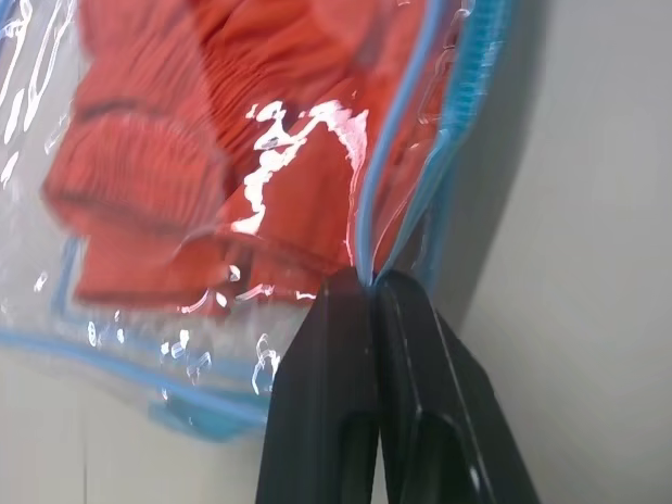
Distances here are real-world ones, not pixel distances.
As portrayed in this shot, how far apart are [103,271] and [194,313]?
46mm

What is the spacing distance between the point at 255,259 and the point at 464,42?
7.1 centimetres

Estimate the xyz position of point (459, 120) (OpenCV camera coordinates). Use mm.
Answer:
(26, -28, 90)

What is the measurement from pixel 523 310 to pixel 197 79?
11.8 centimetres

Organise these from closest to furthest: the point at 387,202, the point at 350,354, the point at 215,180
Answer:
1. the point at 350,354
2. the point at 387,202
3. the point at 215,180

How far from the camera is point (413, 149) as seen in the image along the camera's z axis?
90 millimetres

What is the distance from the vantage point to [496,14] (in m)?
0.091

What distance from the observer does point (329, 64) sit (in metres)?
0.114

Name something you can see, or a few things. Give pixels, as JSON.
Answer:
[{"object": "clear plastic pouch", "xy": [423, 154]}]

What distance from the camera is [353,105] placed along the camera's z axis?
4.19 inches

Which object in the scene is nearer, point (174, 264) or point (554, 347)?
point (554, 347)

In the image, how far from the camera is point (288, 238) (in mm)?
108

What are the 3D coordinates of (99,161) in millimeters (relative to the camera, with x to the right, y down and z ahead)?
(-84, -32, 152)

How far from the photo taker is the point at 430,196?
9.1 cm

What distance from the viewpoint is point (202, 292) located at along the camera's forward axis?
0.420 ft

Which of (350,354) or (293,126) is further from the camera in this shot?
(293,126)

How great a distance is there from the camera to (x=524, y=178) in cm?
10.1
